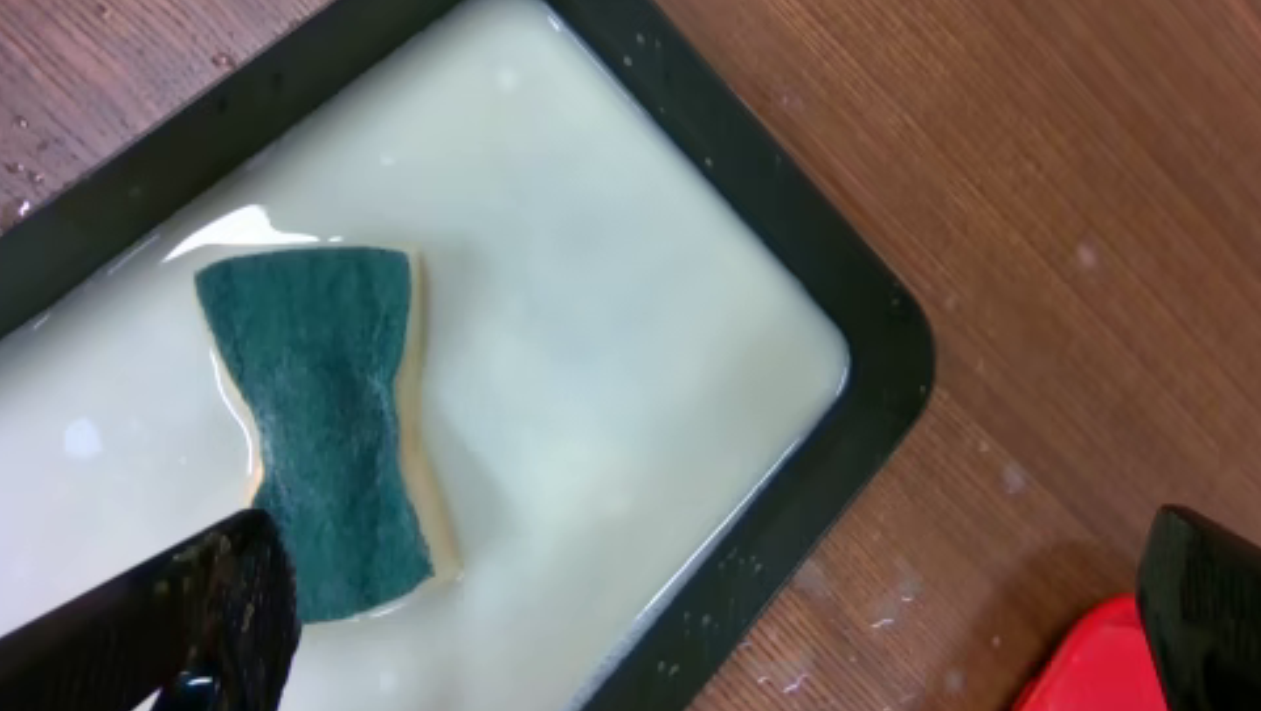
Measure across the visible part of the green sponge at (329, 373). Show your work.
Real span ≈ 8.6 cm
Opposite edges: (296, 250), (392, 599)
Span in the image = √((392 - 296)² + (599 - 250)²) = 362 px
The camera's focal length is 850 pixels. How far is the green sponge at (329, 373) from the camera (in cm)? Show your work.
Depth = focal length × real span / span in the image = 850 × 8.6 / 362 = 20.2 cm
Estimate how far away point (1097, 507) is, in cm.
31.0
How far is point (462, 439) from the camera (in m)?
0.239
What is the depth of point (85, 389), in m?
0.211
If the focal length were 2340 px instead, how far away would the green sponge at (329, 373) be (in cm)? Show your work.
Depth = focal length × real span / span in the image = 2340 × 8.6 / 362 = 55.6 cm
